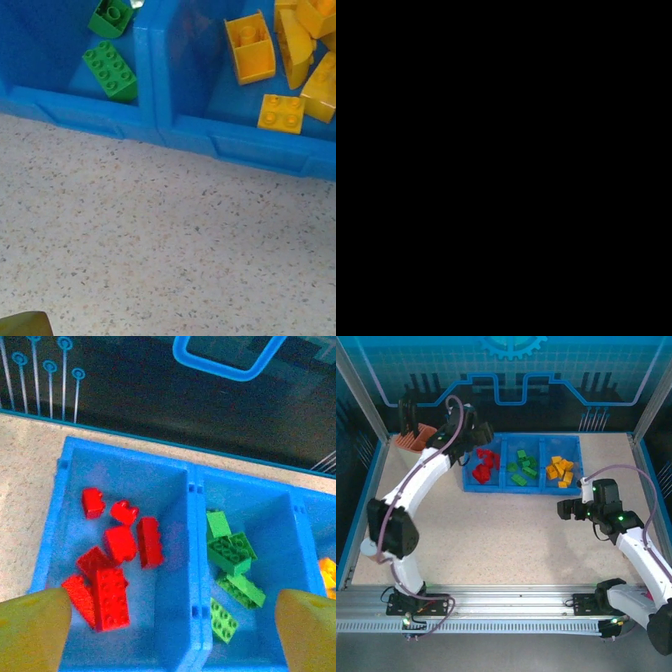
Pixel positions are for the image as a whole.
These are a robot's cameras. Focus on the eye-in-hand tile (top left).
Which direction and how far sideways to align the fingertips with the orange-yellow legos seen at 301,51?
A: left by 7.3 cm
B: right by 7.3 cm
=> B
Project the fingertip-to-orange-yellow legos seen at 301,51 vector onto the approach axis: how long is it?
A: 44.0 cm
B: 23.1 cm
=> B
